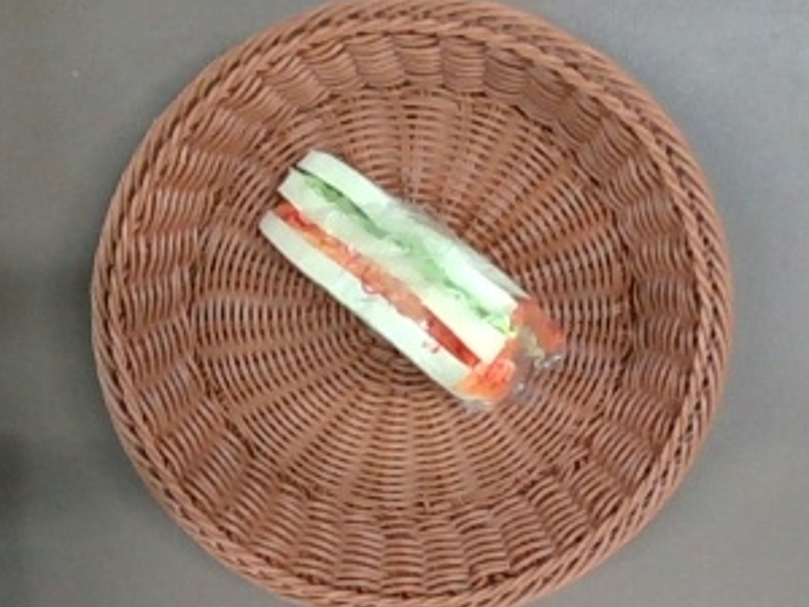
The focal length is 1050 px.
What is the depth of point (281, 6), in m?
0.506
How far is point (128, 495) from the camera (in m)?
0.566
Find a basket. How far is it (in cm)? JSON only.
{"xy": [311, 459], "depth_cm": 53.7}
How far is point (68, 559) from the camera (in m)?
0.575
